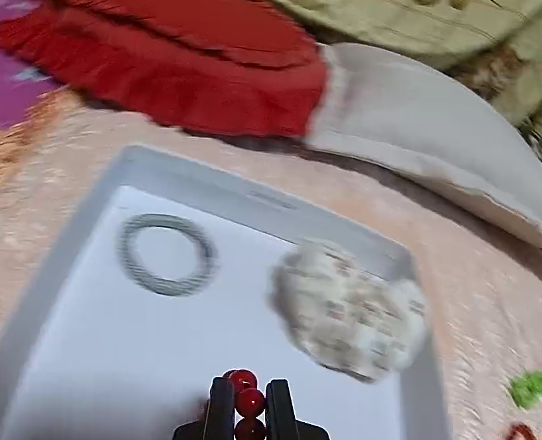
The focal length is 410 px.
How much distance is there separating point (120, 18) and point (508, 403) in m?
0.463

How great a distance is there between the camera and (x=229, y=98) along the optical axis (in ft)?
1.093

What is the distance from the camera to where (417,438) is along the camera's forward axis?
191mm

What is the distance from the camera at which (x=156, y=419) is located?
15.5cm

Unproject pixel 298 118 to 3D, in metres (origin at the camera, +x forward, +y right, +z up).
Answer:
(0.368, 0.026, 0.094)

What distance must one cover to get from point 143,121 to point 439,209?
0.329 meters

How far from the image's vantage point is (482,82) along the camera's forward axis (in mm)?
854

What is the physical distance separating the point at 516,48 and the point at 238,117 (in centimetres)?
84.5

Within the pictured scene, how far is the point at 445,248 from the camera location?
1.267 feet

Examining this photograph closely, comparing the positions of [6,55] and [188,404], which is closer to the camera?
[188,404]

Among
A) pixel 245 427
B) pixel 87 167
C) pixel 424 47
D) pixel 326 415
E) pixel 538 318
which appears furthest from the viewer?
pixel 424 47

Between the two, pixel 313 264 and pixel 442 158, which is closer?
pixel 313 264

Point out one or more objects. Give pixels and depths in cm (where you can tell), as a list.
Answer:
- white patterned pouch [352, 314]: 20.3 cm
- white tray [120, 175]: 24.5 cm
- grey-green bangle [169, 255]
- red bead bracelet [250, 409]

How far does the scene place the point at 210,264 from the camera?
0.233 m

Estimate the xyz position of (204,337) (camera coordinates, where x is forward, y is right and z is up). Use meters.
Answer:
(0.198, -0.034, -0.059)

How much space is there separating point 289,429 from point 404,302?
0.144m

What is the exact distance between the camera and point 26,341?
0.147 meters

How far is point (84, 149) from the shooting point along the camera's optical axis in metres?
0.275
